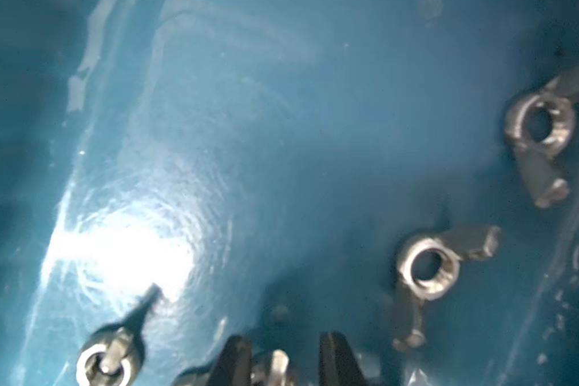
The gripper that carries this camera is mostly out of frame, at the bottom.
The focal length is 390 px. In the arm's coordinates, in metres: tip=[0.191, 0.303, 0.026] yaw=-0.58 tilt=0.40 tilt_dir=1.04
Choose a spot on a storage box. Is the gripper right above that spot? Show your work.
Storage box: at (245, 106)
Where the gripper would land: (263, 336)
Offset right in the picture ≈ -0.005 m
Offset up in the picture ≈ 0.061 m
Picture right, in the arm's axes = (cos(yaw), sin(yaw)) = (cos(-0.58), sin(-0.58)) = (0.836, -0.548)
Picture up, in the arm's axes = (-sin(yaw), cos(yaw)) = (0.548, 0.836)
Move = offset right × picture right + offset up × picture up = -0.005 × (0.836, -0.548) + 0.061 × (0.548, 0.836) = (0.029, 0.054) m
New position = tip + move = (0.191, 0.303) + (0.029, 0.054) = (0.220, 0.357) m
Length of the move = √(0.029² + 0.054²) = 0.061 m
Lined up (within 0.02 m)? 0.061 ≥ 0.02, so no
